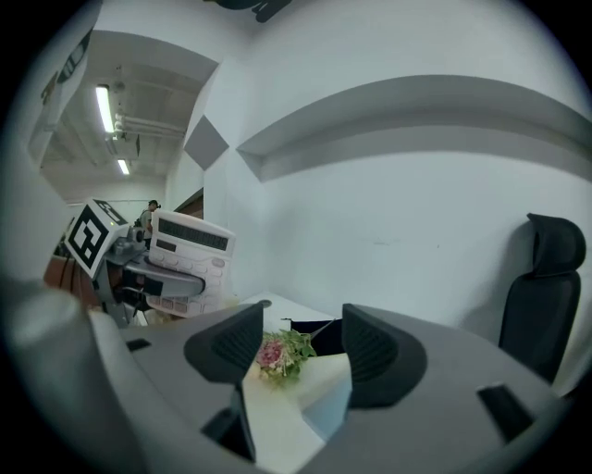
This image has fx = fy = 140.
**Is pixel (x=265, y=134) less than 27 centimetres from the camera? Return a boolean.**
False

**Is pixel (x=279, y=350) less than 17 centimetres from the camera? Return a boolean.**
False

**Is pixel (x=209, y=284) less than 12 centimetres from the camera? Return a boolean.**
False

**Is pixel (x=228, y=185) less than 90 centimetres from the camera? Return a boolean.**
True

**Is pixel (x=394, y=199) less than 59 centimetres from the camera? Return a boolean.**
True

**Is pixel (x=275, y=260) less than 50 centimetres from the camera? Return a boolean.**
False

